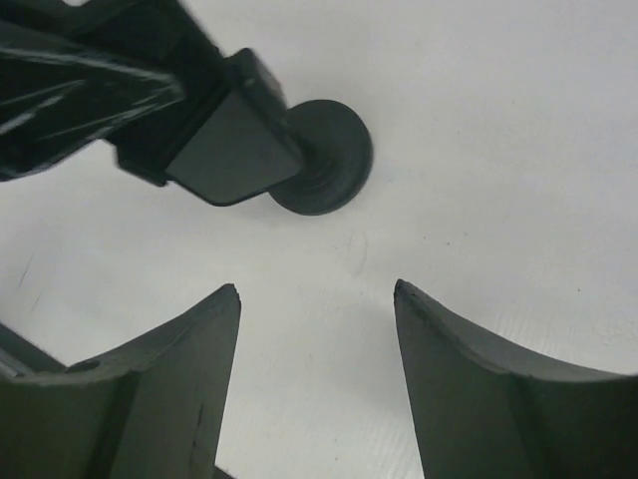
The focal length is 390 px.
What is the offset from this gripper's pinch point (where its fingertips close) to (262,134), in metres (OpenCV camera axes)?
(-0.029, -0.075, 0.053)

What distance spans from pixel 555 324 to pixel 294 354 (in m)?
0.212

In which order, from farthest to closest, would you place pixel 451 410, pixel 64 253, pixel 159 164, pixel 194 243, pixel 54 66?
pixel 64 253 > pixel 194 243 > pixel 159 164 > pixel 54 66 > pixel 451 410

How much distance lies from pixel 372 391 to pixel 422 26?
0.344 meters

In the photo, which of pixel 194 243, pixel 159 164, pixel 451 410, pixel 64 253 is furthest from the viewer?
pixel 64 253

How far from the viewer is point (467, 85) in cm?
35.0

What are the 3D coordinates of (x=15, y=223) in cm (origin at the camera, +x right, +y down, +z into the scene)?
(-40.6, -2.9, 51.2)

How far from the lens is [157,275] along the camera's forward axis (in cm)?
41.7

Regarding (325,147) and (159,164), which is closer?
(159,164)

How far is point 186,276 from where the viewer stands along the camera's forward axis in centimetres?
40.5

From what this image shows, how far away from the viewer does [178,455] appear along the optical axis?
0.284 feet

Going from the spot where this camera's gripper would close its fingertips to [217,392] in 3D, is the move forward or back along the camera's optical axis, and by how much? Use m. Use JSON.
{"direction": "back", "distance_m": 0.032}

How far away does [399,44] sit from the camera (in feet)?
1.249

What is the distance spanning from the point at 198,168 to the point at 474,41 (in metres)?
0.294

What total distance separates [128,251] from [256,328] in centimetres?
18.6

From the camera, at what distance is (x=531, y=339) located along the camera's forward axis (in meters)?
0.293

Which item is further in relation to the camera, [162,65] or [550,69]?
[550,69]

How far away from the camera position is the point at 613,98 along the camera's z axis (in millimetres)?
309

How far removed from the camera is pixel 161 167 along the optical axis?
200 millimetres

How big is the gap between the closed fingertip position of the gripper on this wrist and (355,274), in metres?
0.201

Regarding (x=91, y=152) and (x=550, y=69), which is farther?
(x=91, y=152)

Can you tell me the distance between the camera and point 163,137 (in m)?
0.188

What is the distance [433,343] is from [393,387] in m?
0.239

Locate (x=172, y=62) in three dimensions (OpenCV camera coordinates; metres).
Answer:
(-0.061, -0.075, 0.160)

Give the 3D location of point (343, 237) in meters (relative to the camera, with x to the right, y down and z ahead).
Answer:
(0.021, -0.007, 0.358)

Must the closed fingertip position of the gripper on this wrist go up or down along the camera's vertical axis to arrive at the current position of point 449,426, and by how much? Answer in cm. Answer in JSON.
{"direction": "down", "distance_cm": 2.4}

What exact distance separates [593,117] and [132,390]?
0.374 meters
